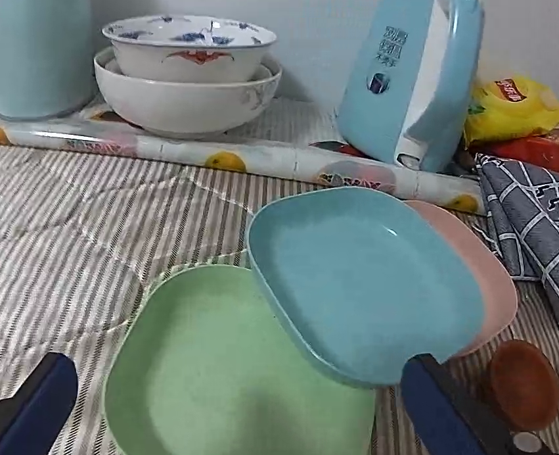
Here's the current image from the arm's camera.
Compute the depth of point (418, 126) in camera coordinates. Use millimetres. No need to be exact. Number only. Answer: 359
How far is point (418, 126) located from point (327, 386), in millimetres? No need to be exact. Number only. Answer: 252
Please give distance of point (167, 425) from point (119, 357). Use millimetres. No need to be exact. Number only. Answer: 47
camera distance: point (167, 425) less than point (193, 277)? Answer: Yes
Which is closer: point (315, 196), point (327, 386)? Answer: point (327, 386)
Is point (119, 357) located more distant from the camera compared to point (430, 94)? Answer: No
